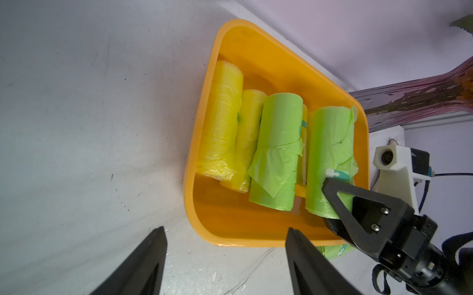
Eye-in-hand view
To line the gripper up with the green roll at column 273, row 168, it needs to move 4.3 cm to the right.
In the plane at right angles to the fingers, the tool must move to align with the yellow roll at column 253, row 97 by 2.8 cm to the right and 4.0 cm up.
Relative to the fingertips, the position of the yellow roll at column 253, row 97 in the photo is higher.
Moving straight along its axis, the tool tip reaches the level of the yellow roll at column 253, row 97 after 16.8 cm.
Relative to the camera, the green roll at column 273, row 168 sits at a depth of 17.8 cm.
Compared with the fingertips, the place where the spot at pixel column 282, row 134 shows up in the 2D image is higher.
